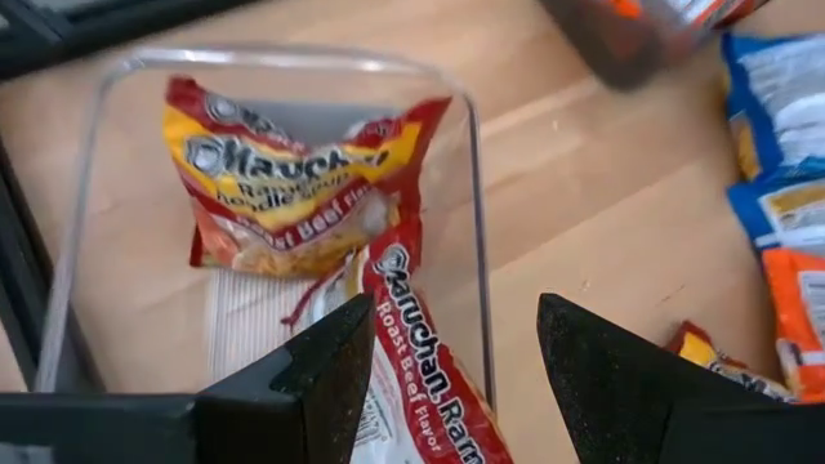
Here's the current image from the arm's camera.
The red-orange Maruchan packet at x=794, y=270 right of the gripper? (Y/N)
Y
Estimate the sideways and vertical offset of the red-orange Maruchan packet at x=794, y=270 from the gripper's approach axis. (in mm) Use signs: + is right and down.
[249, 63]
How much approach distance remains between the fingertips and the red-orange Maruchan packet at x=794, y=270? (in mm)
162
